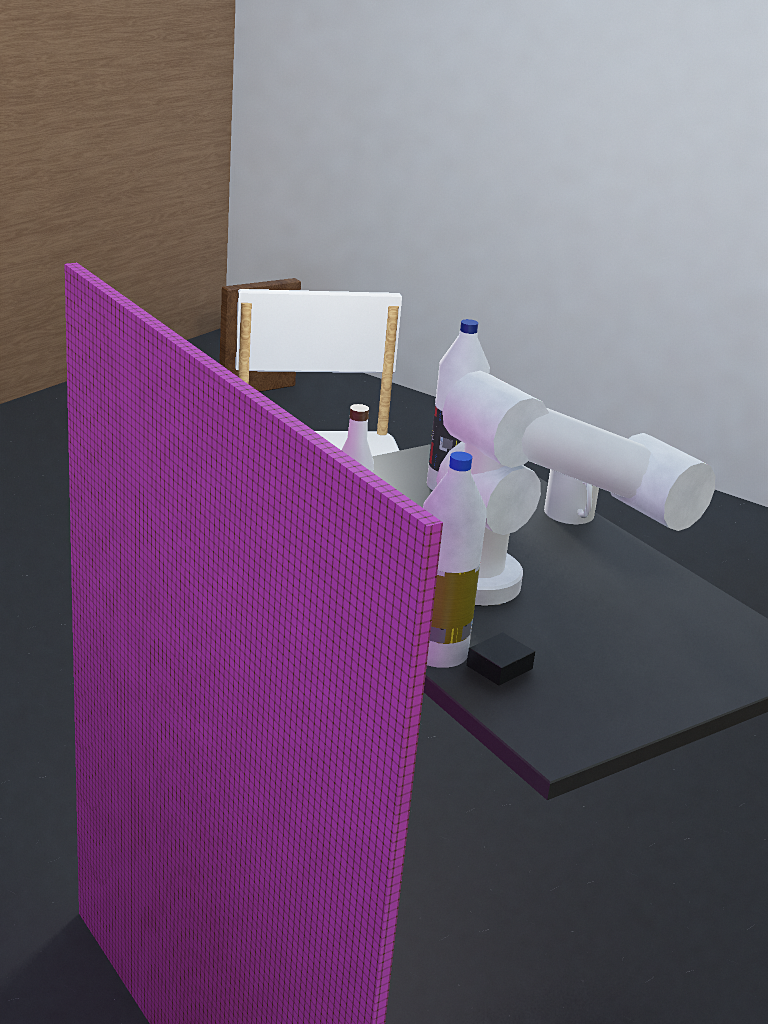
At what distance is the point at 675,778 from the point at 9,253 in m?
2.83

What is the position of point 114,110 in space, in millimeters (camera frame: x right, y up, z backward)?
(-946, 1409, -4807)

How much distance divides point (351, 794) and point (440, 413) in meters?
0.92

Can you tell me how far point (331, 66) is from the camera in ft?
16.36

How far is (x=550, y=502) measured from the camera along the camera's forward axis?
239.7 centimetres

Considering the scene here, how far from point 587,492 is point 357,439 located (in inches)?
16.68

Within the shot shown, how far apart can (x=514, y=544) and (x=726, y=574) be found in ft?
6.56

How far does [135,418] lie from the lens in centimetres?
196.3

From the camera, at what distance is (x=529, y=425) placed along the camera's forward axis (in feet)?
6.57

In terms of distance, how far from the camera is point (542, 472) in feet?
15.33

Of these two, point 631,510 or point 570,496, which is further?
point 631,510

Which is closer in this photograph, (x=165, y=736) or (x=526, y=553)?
(x=165, y=736)

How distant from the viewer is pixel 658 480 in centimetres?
199.2

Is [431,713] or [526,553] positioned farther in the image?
[431,713]

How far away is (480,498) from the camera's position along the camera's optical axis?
1.87 m

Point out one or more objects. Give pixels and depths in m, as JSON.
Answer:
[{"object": "bottle", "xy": [456, 561], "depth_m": 1.870}]

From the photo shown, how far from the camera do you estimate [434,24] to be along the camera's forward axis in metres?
4.69

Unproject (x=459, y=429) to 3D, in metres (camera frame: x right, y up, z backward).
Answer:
(0.112, 0.122, -2.033)
